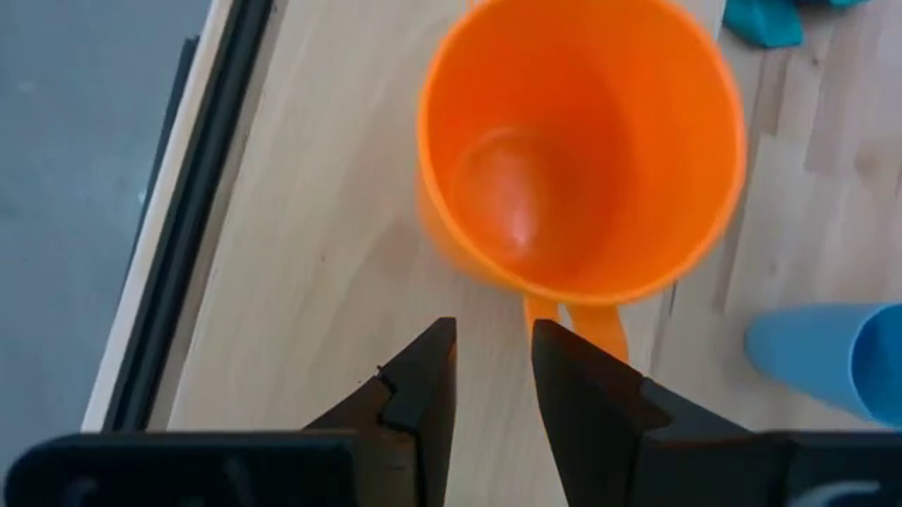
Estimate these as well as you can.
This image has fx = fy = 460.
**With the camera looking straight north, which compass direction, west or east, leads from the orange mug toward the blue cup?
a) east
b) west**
a

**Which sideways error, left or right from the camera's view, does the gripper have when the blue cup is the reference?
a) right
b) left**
b

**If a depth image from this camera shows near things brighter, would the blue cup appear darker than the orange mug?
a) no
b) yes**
b

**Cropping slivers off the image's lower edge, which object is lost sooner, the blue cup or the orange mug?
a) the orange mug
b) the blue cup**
b

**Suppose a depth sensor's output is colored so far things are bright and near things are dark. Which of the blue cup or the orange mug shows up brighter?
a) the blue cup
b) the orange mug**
a

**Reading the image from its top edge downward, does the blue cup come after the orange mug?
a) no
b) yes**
b

